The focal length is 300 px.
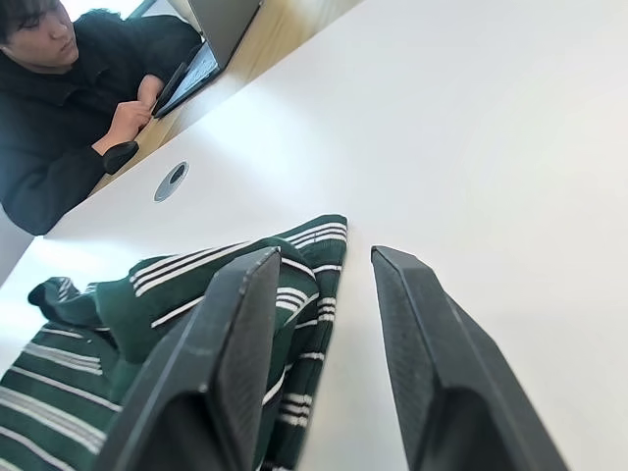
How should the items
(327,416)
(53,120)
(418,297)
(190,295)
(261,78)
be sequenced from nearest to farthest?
(418,297) → (327,416) → (190,295) → (261,78) → (53,120)

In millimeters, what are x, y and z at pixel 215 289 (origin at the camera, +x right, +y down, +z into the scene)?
(-24, 10, 69)

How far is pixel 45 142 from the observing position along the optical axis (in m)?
0.686

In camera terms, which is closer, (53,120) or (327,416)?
(327,416)

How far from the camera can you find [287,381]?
131 millimetres

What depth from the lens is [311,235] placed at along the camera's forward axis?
0.556 feet

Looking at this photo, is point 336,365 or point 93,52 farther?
point 93,52

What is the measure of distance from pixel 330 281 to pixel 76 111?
3.013ft

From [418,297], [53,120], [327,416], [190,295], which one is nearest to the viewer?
[418,297]

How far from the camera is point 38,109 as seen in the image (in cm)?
69.0

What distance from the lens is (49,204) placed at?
0.686 m

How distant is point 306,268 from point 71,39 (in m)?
0.902

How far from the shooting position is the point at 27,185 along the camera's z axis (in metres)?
0.667

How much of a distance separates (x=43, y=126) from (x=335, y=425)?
93.9 cm

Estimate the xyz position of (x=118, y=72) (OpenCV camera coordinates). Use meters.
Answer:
(-0.529, -0.467, 0.786)

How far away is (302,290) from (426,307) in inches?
3.51

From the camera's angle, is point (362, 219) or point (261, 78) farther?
point (261, 78)

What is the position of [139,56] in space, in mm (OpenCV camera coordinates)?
(-489, -526, 815)

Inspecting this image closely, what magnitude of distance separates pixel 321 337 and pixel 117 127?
0.845 metres

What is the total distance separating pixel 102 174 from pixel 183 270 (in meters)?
0.716

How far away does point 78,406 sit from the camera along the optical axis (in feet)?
0.678

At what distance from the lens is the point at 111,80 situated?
0.779 meters

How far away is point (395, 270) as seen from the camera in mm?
76
